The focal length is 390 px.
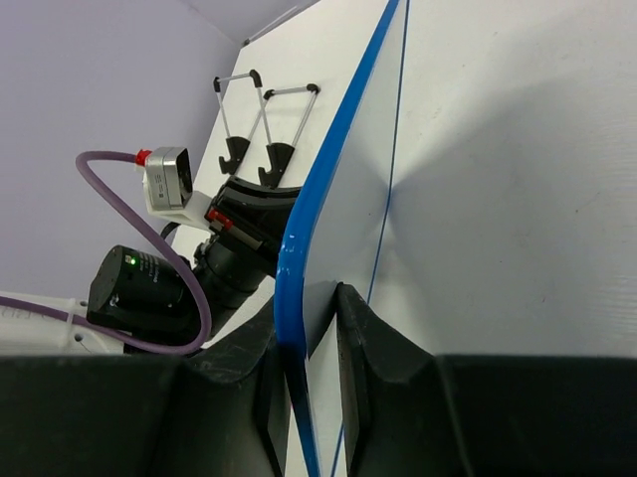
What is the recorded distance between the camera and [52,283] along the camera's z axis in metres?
0.712

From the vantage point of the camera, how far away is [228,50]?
3.089 ft

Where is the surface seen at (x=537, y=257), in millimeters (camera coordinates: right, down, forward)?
(164, 15, 287)

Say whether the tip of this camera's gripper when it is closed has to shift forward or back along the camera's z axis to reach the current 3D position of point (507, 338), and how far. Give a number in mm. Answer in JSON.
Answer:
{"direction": "forward", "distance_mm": 134}

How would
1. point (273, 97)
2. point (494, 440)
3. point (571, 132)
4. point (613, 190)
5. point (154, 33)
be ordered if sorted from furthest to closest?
point (154, 33) → point (273, 97) → point (571, 132) → point (613, 190) → point (494, 440)

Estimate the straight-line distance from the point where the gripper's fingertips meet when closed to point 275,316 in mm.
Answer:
55

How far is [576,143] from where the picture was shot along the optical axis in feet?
0.966

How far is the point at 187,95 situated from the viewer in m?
0.877

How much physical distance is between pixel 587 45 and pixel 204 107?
0.772m

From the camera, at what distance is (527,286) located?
0.285m

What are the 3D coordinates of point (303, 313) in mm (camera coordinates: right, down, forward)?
(-3, 19, 97)

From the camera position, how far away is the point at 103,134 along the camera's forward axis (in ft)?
2.499

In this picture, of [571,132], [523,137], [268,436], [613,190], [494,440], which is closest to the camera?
[494,440]

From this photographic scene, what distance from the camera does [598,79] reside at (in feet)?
0.981

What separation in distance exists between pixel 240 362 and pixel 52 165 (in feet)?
2.628

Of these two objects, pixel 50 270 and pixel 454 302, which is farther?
pixel 50 270

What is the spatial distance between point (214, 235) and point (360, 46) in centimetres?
38.3

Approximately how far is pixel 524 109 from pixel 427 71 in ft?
0.457

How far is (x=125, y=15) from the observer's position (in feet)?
2.572

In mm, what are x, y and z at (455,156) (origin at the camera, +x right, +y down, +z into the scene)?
(132, -77, 372)

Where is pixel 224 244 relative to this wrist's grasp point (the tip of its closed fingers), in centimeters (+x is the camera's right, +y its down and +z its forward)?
(-7.0, -1.3, 16.4)

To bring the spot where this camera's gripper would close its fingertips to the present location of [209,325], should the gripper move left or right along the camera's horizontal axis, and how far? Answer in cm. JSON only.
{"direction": "left", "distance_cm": 8.8}

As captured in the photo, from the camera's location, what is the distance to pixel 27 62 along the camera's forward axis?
0.679 metres

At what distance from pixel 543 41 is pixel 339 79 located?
28.1 cm

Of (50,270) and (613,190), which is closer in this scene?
(613,190)

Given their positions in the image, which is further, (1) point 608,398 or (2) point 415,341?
(2) point 415,341

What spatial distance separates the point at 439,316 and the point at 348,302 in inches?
9.18
